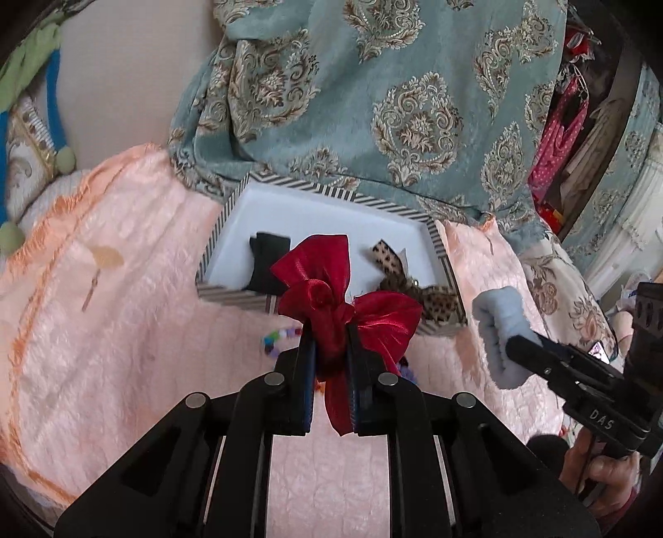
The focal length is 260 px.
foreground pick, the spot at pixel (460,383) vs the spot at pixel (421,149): The spot at pixel (460,383)
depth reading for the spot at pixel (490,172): 0.520 m
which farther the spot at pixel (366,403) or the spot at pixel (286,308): The spot at pixel (286,308)
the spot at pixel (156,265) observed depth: 0.241 m
